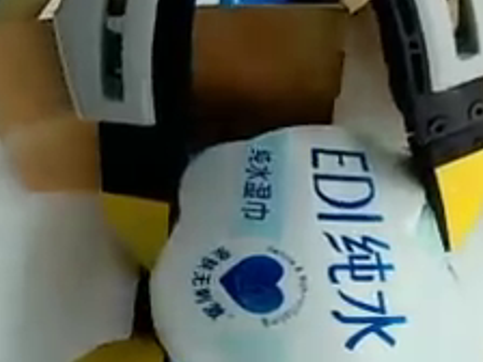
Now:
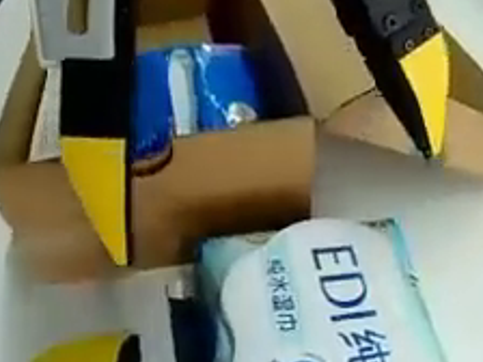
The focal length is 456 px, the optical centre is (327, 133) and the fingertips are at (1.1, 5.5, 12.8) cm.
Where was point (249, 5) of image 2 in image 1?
out of view
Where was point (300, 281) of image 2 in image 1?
[288, 174]
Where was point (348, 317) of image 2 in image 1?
[342, 218]
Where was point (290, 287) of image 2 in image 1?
[271, 177]
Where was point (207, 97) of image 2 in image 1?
out of view
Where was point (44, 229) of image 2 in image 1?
[24, 119]
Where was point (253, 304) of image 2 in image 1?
[216, 186]
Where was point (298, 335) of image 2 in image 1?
[266, 226]
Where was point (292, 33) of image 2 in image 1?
out of view
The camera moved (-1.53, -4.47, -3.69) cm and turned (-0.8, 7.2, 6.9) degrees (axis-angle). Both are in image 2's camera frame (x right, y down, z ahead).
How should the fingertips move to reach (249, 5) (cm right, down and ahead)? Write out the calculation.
In image 1: out of view, so can't triangulate
Depth ≈ 31.6 cm
Right of the camera ≈ -5.7 cm
Down from the camera ≈ -9.3 cm
Offset = (right, down, depth) − fingertips = (-5.7, -9.3, 31.6) − (1.1, 5.5, 12.8) = (-6.8, -14.8, 18.8) cm
Between the fingers? no
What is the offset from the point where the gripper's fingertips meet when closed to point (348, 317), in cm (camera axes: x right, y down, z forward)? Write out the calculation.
In image 1: (342, 218)
Lens distortion: too large to triangulate
Depth ≈ 15.4 cm
Right of the camera ≈ 0.7 cm
Down from the camera ≈ 6.6 cm
Offset = (right, down, depth) − fingertips = (0.7, 6.6, 15.4) − (1.1, 5.5, 12.8) = (-0.4, 1.1, 2.6) cm
Between the fingers? no
